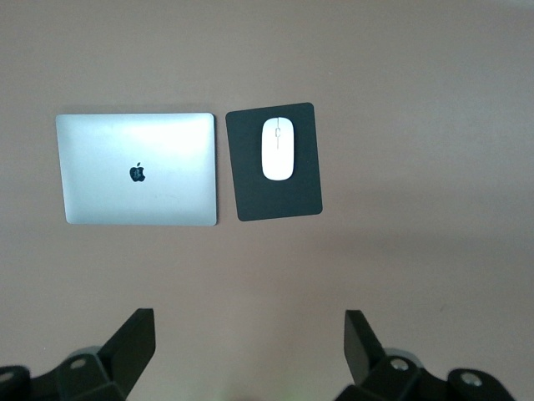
Q1. Measuring how far the white mouse is from the silver laptop, with the tape's end hooked on the white mouse, which way does the tape run across the photo: left or right?
A1. left

Q2. In the image, which direction should the silver laptop be nudged to increase its distance from the white mouse, right or left?
A2. left

Q3. Scanned at equal distance, which of the silver laptop or the white mouse would fill more pixels of a time-of-flight sensor's image?
A3. the silver laptop

Q4. If you resized a life-size image of the silver laptop to match the actual dimensions of the white mouse, would you be shrinking it?
A4. yes

